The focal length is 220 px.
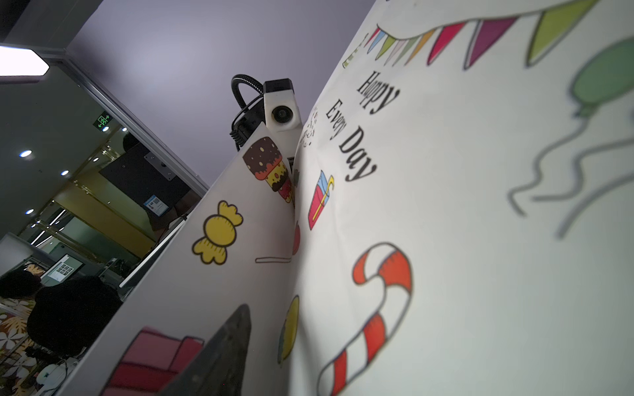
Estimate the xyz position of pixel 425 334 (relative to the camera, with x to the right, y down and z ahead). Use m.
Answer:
(0.027, 0.033, 0.056)

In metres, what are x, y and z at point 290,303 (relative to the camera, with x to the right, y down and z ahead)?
(-0.017, 0.061, 0.131)

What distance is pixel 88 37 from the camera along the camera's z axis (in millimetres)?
586

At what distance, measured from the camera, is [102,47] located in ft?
1.959

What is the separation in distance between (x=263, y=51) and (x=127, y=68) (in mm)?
384

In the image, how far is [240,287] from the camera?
5.02 inches

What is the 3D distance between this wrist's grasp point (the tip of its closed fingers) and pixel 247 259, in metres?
0.064

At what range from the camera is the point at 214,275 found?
0.404ft

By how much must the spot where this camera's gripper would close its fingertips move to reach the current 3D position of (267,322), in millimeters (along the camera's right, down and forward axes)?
(-29, 17, 29)

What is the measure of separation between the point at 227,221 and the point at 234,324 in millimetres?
75

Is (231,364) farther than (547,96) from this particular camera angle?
Yes

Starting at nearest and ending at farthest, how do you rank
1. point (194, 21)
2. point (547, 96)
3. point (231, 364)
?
point (547, 96)
point (231, 364)
point (194, 21)

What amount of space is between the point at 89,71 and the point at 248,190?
2.649ft

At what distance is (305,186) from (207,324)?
0.320 ft

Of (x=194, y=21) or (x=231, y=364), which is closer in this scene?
(x=231, y=364)

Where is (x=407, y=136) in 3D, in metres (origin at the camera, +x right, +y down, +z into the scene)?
(0.029, -0.017, 0.073)

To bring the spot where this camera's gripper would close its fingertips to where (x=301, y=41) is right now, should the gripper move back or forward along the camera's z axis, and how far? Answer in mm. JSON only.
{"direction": "forward", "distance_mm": 535}

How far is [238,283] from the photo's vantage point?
0.128m

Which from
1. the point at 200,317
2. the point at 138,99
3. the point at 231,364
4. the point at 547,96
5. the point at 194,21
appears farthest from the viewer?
the point at 138,99

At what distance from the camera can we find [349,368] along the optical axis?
0.071 m

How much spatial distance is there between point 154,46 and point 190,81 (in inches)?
4.43

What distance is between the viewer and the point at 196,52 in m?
0.622

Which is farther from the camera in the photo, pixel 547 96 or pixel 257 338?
pixel 257 338

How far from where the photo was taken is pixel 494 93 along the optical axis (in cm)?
5.6

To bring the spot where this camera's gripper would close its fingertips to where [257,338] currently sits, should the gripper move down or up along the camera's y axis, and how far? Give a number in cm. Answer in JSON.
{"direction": "down", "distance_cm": 2.0}

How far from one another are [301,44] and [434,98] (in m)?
0.677

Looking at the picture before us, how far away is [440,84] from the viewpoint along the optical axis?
7.1 centimetres
